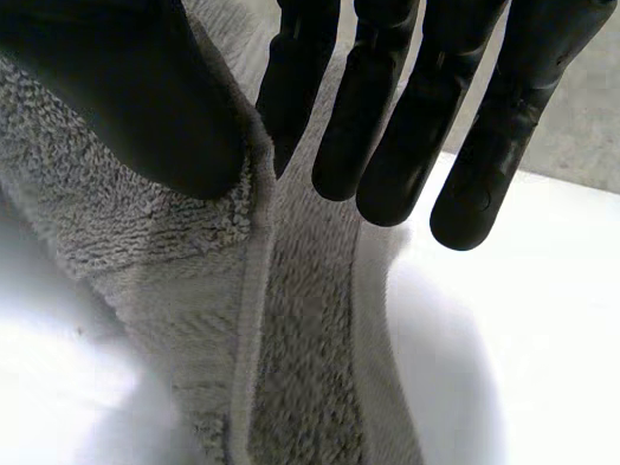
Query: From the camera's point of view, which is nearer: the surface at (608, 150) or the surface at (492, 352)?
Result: The surface at (492, 352).
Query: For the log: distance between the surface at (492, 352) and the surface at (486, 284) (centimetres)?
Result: Around 6.1 centimetres.
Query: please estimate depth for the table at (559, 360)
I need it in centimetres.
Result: Around 18.7 centimetres.
